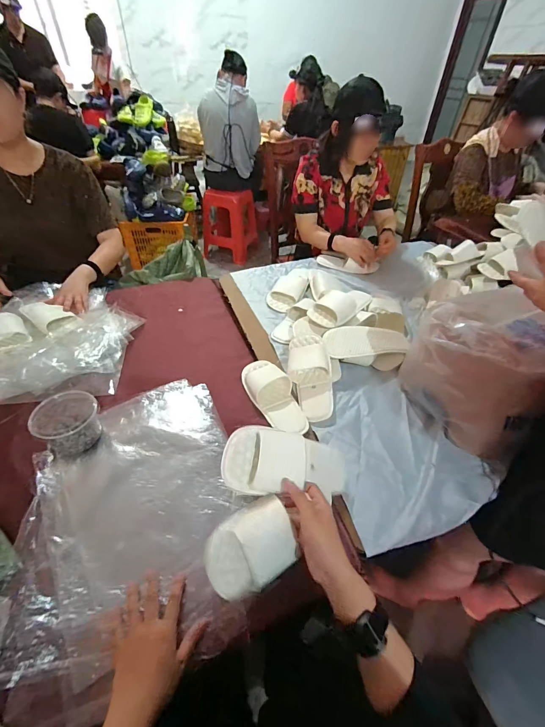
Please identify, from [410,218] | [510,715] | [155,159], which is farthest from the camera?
[155,159]

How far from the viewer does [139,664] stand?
381 millimetres

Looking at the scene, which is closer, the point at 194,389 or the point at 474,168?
the point at 194,389

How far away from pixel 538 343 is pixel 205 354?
0.699 m

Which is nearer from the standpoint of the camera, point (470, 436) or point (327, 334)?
point (470, 436)

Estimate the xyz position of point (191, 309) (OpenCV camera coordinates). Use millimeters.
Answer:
(-252, -166, 972)

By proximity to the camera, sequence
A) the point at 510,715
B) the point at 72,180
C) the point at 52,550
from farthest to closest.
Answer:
the point at 72,180 > the point at 510,715 > the point at 52,550

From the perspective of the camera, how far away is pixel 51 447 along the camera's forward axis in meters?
0.608

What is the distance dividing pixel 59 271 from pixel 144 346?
1.978 feet

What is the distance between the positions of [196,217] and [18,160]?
5.138 feet

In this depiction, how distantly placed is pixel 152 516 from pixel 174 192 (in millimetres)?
1975

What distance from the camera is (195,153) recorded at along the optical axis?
2.351 meters

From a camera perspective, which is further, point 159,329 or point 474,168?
point 474,168

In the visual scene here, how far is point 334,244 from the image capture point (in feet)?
3.664

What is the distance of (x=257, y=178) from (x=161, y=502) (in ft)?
8.130

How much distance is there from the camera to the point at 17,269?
1072 mm

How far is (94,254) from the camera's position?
1016 mm

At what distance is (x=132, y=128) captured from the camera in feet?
6.929

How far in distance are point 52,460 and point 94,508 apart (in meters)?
0.139

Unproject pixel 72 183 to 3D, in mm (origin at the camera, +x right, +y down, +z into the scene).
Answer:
(-648, -581, 1012)

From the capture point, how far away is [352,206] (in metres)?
1.219

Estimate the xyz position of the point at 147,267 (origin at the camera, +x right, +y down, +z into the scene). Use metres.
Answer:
(-0.533, -0.410, 1.339)

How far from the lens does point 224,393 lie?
731 millimetres
